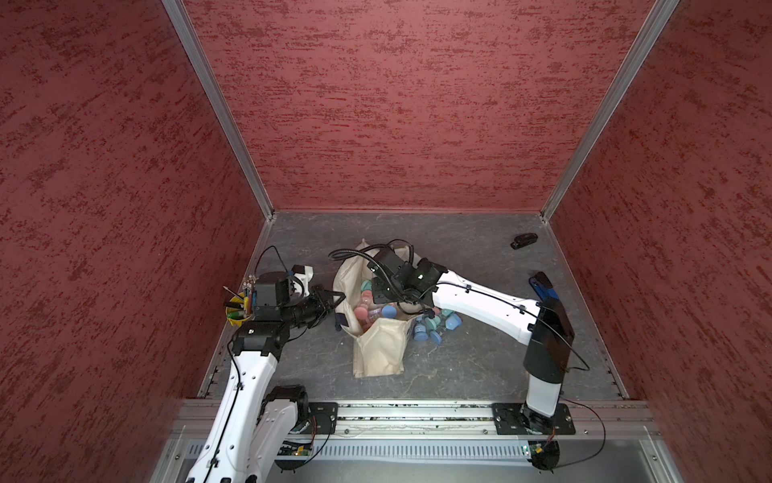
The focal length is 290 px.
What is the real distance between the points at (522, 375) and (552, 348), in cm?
46.3
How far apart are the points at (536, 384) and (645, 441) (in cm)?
45.4
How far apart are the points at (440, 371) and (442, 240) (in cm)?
49.1
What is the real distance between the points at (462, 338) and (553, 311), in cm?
46.7
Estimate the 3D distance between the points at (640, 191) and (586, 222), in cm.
22.9
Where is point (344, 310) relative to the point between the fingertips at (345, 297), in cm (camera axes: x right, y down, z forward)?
0.2, 2.9, -1.6
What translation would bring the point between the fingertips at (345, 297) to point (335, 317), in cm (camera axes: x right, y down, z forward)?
-1.6, 3.9, -4.9
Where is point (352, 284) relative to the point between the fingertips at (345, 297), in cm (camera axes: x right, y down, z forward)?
0.8, -2.2, 8.1
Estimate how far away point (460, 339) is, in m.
0.897
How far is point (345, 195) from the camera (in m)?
1.196
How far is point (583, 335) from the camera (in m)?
0.911
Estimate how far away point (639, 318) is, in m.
0.803
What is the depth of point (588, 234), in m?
1.015
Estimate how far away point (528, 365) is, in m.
0.495
